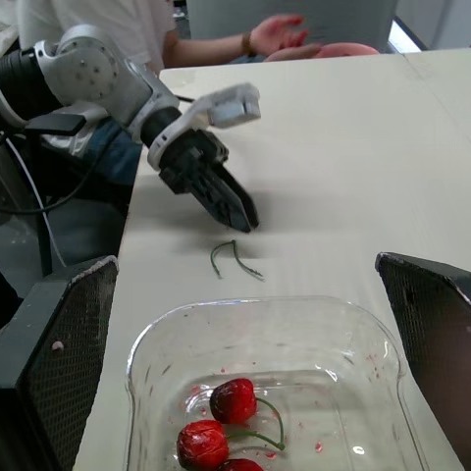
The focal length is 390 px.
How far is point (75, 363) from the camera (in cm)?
7.2
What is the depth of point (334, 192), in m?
0.398
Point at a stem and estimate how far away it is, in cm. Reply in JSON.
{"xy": [258, 399], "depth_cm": 25.4}
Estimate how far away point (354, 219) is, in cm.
37.1
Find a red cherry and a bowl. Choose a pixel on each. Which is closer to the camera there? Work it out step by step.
Red cherry: at (201, 442), depth ≈ 23.4 cm
Bowl: at (317, 357), depth ≈ 27.7 cm
Comparison: 23.4 < 27.7
Answer: red cherry
